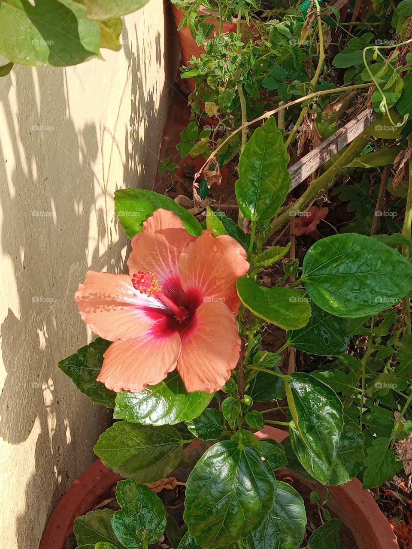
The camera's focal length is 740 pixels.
How far apart, point to point, are the plant stem at (x=277, y=110) and the green leaf at (x=263, y=174)? Answer: roughly 15.1 centimetres
How far apart, point to point, are the weathered wood plank at (x=331, y=147) and the green stem at (x=322, y=182)? Answer: roughly 6.0 centimetres
How far apart, point to point, are the orange petal with ruffled edge at (x=209, y=349) and point (x=276, y=66)? Answer: roughly 52.9 centimetres
How far apart, point to point, are point (x=141, y=447) and point (x=235, y=256)? Answer: roughly 21.1 centimetres
Can you tell if the orange petal with ruffled edge at (x=209, y=349) is closer to the camera than the plant stem at (x=277, y=110)? Answer: yes
